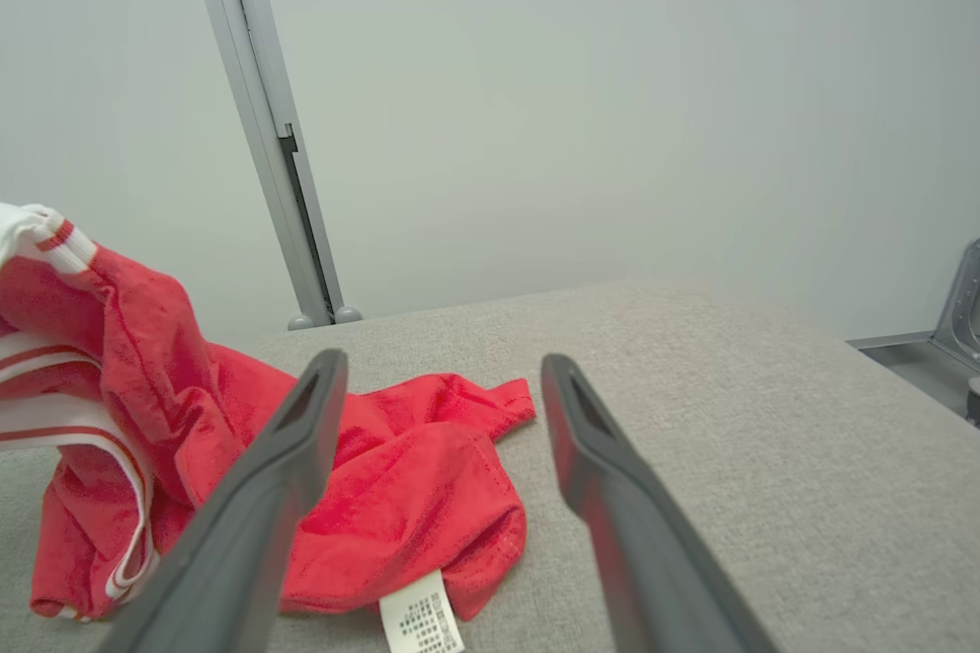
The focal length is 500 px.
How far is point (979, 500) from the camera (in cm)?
20.8
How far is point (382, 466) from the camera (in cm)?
21.5
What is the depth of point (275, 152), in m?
0.622
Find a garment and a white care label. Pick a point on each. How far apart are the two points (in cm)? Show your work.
Garment: pixel (76, 327), depth ≈ 18.0 cm
White care label: pixel (423, 636), depth ≈ 17.7 cm
Difference in the image plane ≈ 17.0 cm
Depth difference = 18.0 - 17.7 = 0.3 cm
Total distance = √(difference in the image plane² + depth difference²) = √(17.0² + 0.3²) = 17.0 cm
